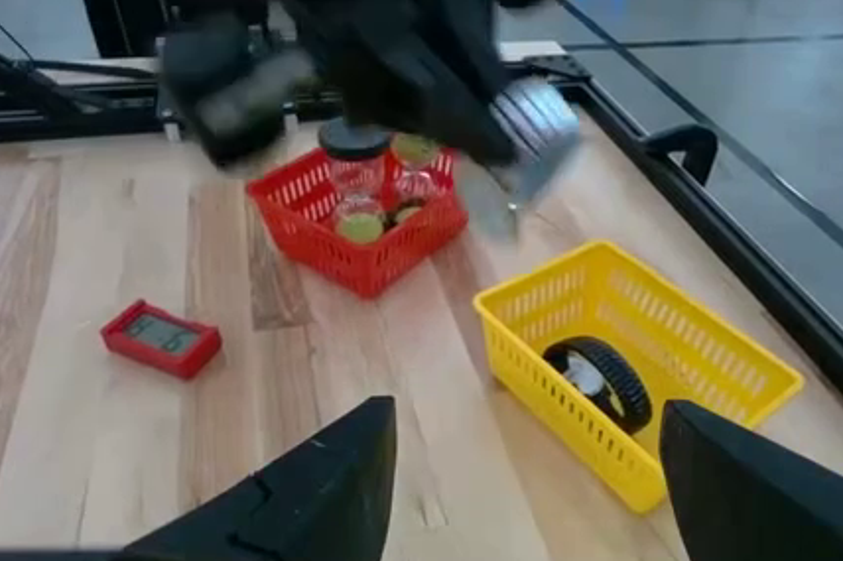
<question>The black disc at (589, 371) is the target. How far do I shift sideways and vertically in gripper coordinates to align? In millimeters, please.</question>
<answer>57 millimeters right and 99 millimeters down</answer>
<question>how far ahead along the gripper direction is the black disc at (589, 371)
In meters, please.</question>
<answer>0.231 meters</answer>
